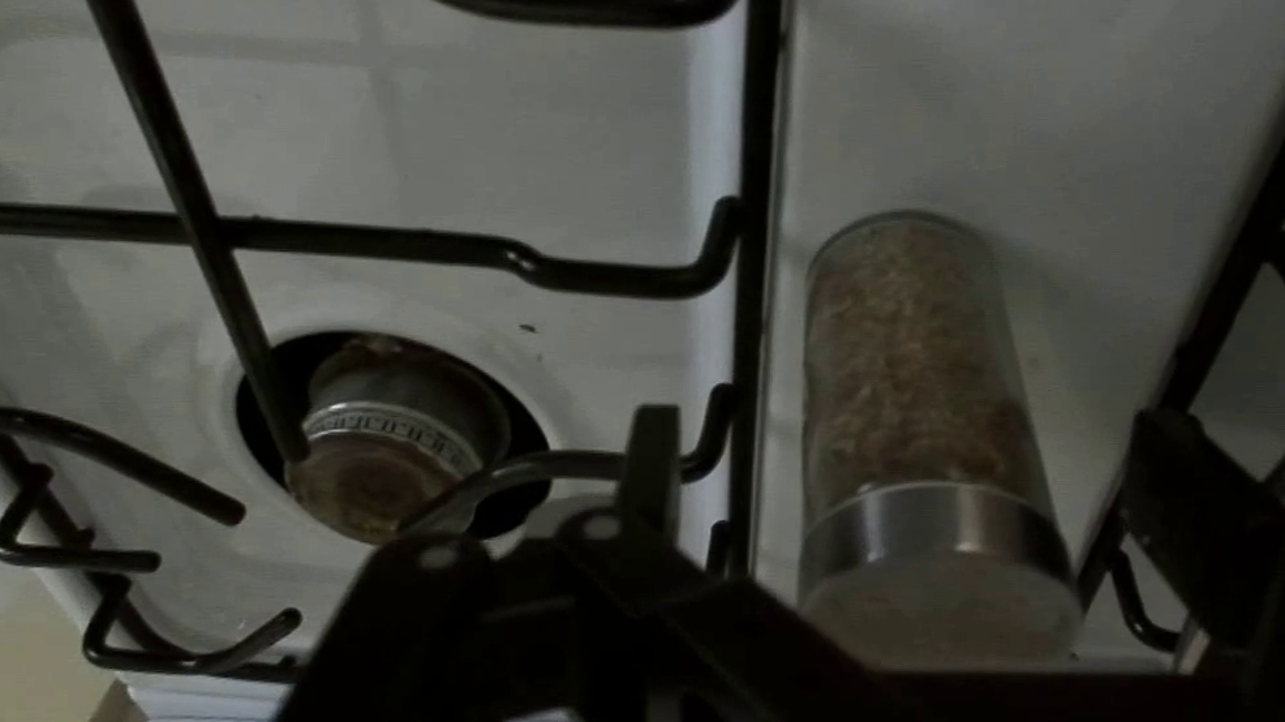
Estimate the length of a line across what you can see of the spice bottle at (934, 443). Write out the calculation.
True size: about 4.0 cm
Edges: (804, 473), (1028, 423)
Apparent size = sqrt((1028 - 804)^2 + (473 - 423)^2) = 230 px
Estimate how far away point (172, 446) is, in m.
0.321
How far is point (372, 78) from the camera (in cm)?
22.5
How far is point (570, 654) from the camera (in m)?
0.116
